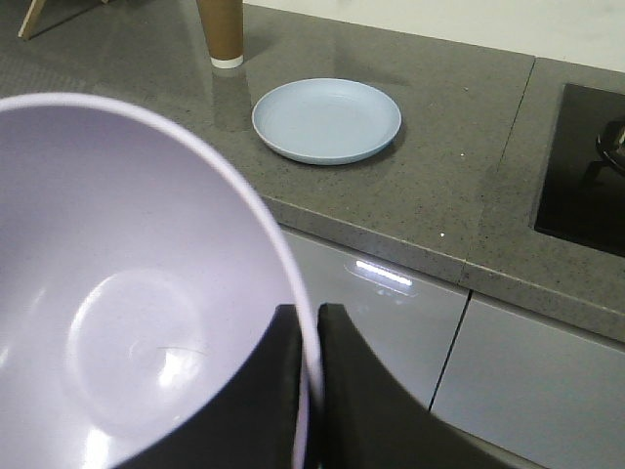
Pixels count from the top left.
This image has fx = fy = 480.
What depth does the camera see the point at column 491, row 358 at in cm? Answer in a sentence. That's 64.2 cm.
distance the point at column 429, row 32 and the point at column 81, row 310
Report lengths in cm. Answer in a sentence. I get 99.3 cm.
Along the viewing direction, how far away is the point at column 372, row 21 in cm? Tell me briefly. Roughly 104.2 cm from the viewpoint.
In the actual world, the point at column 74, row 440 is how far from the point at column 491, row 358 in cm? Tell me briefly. About 59.4 cm, straight-line.
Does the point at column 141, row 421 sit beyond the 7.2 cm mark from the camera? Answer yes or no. Yes.
